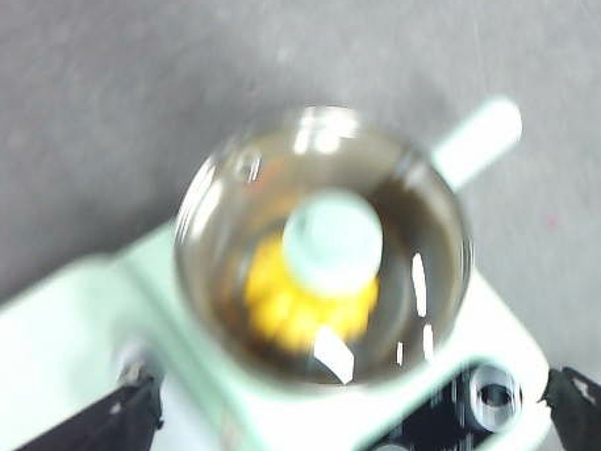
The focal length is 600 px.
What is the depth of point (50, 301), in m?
0.344
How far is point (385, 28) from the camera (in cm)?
52.3
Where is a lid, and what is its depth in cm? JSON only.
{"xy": [322, 245], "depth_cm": 27.4}
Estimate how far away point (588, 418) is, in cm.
10.2
